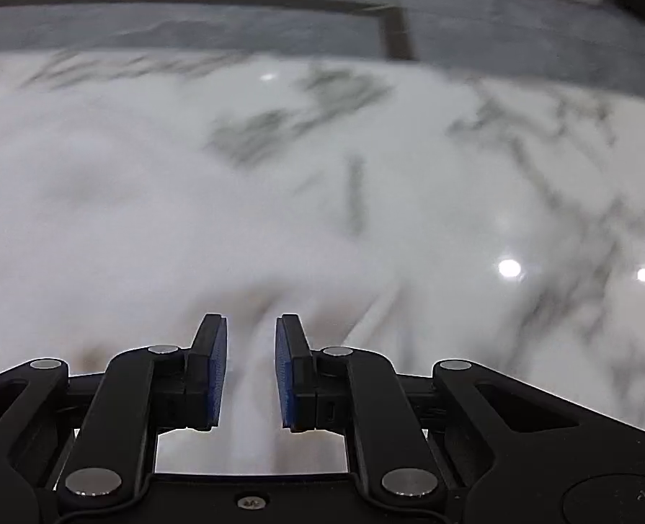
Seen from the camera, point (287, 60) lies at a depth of 32.4 centimetres.
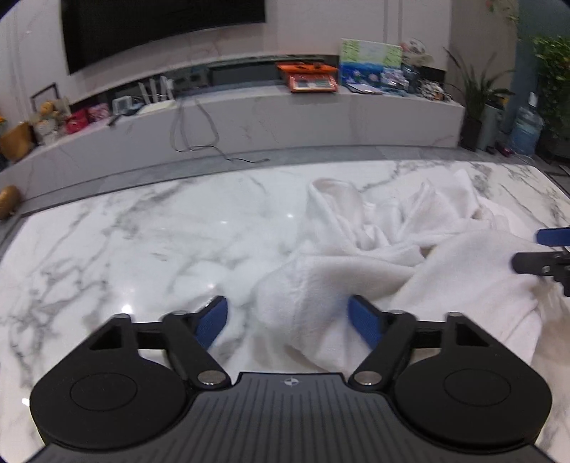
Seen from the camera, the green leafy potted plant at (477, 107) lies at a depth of 126.4 centimetres.
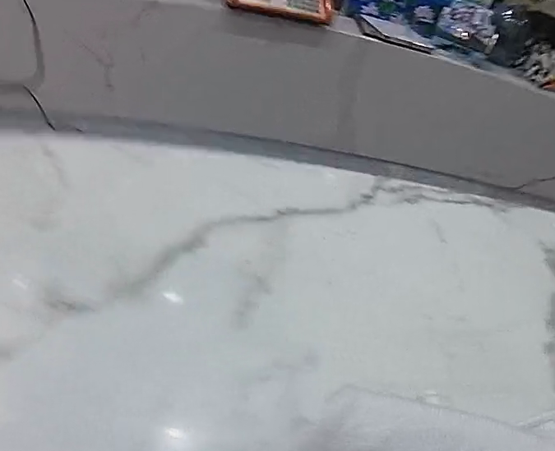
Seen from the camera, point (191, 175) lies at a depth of 38.4 centimetres.
